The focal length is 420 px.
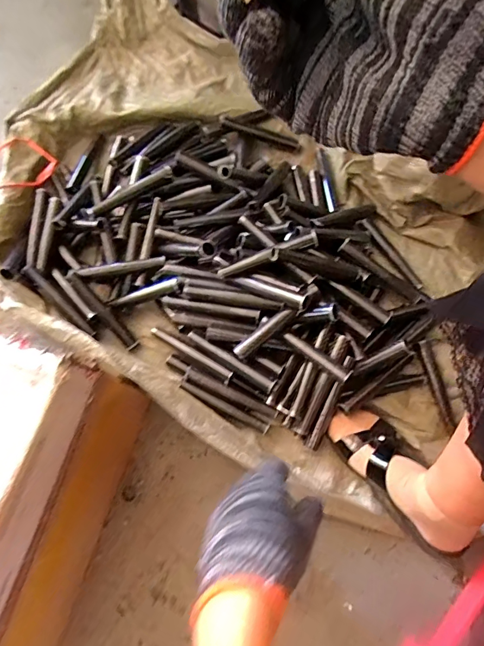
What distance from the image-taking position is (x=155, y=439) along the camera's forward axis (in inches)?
24.86

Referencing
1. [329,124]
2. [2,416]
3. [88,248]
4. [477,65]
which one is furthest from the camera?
[88,248]

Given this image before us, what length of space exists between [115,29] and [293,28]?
2.708 ft

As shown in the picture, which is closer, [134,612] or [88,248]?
[134,612]

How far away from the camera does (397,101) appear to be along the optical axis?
0.167 meters

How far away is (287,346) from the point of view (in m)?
0.629

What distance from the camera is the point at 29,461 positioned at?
370 mm

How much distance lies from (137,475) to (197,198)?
454 millimetres

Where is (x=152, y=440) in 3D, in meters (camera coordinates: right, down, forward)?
(-0.135, 0.177, 0.630)

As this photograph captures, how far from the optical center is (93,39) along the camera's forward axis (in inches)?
32.91

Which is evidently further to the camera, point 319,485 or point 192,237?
point 192,237

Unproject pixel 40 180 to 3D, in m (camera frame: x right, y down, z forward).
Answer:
(-0.340, -0.240, 0.704)

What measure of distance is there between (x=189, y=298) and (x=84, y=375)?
0.807 ft

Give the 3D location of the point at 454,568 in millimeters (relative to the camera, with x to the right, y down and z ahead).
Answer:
(293, 338, 577)

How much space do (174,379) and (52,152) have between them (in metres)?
0.477

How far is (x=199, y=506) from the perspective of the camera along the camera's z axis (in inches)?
24.08

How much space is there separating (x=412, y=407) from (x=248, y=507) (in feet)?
1.441

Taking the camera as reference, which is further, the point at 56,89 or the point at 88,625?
the point at 56,89

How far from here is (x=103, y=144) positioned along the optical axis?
78.7 cm

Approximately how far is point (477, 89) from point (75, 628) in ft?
2.443

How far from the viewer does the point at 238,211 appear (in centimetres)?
68.2

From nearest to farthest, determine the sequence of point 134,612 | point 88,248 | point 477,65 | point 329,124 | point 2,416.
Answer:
point 477,65, point 329,124, point 2,416, point 134,612, point 88,248

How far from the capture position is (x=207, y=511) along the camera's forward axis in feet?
1.997
